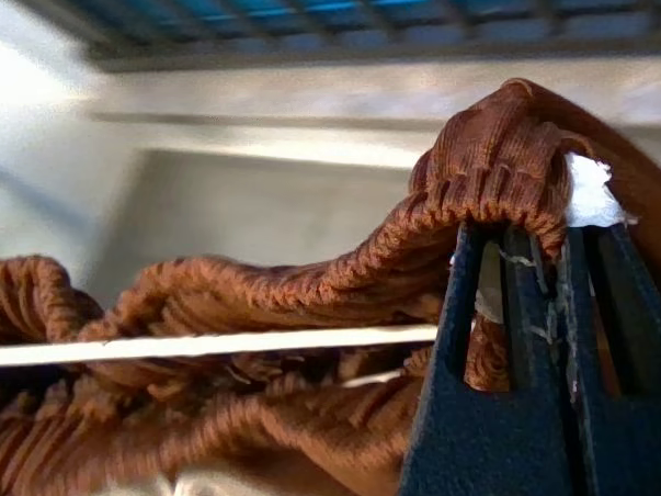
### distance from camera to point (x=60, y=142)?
approximately 5.6 ft

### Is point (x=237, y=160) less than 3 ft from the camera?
no

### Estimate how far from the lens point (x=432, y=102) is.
approximately 3.3 ft

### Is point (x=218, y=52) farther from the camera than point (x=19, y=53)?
no

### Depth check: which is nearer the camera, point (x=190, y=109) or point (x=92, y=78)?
point (x=190, y=109)

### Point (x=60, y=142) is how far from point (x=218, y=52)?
approximately 1.7 ft

